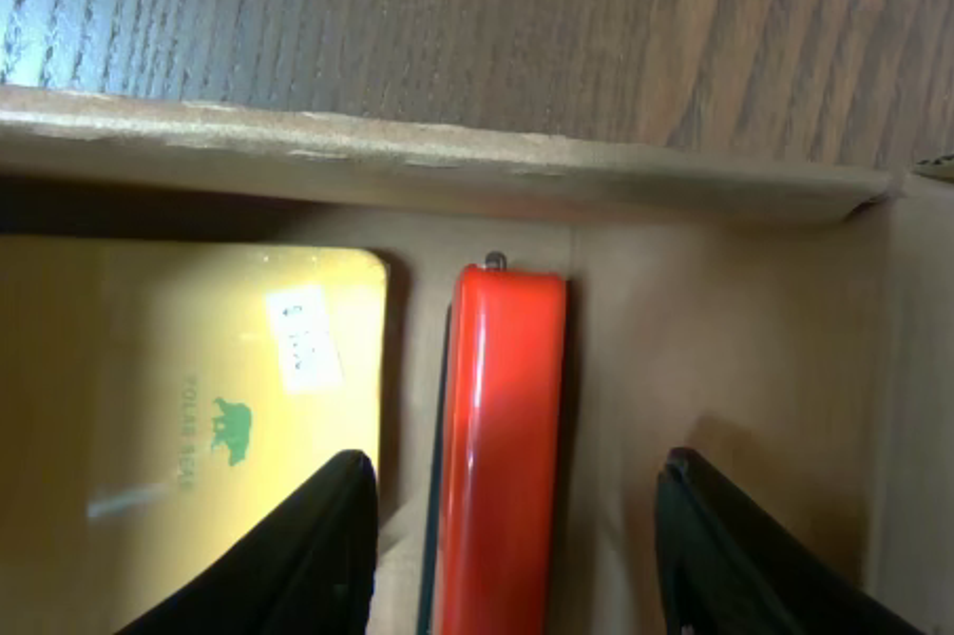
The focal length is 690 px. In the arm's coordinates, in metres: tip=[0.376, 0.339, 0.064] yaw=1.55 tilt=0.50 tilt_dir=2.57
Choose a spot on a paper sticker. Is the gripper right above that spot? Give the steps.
Paper sticker: pixel (296, 306)
Where the gripper would land: (449, 427)
Offset right in the picture ≈ -0.029 m
Offset up in the picture ≈ 0.023 m
Picture right, in the arm's axes = (cos(yaw), sin(yaw)) = (cos(1.55), sin(1.55)) = (0.021, 1.000)
Picture up, in the arm's axes = (-sin(yaw), cos(yaw)) = (-1.000, 0.021)
Move = offset right × picture right + offset up × picture up = -0.029 × (0.021, 1.000) + 0.023 × (-1.000, 0.021) = (-0.024, -0.029) m
New position = tip + move = (0.376, 0.339) + (-0.024, -0.029) = (0.352, 0.310) m
Length of the move = √((-0.024)² + (-0.029)²) = 0.038 m
Lined up (within 0.02 m)? 0.038 ≥ 0.02, so no
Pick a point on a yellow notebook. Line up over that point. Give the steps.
Yellow notebook: pixel (169, 385)
Where the gripper would land: (449, 427)
Offset right in the picture ≈ -0.054 m
Offset up in the picture ≈ 0.008 m
Picture right, in the arm's axes = (cos(yaw), sin(yaw)) = (cos(1.55), sin(1.55)) = (0.021, 1.000)
Picture up, in the arm's axes = (-sin(yaw), cos(yaw)) = (-1.000, 0.021)
Move = offset right × picture right + offset up × picture up = -0.054 × (0.021, 1.000) + 0.008 × (-1.000, 0.021) = (-0.009, -0.054) m
New position = tip + move = (0.376, 0.339) + (-0.009, -0.054) = (0.367, 0.285) m
Length of the move = √((-0.009)² + (-0.054)²) = 0.055 m
Lined up before the move (within 0.02 m)? 0.055 ≥ 0.02, so no
